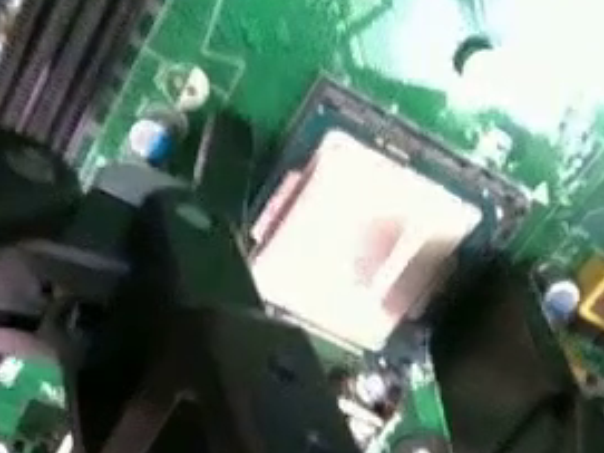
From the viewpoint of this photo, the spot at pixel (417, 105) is 145 millimetres away.
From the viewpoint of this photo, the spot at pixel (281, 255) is 151 millimetres away.
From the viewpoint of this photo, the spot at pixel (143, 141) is 143 millimetres away.
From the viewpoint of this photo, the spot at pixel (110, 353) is 103 millimetres away.
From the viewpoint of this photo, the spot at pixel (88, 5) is 135 millimetres away.
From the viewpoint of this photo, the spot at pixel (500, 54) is 142 millimetres away.
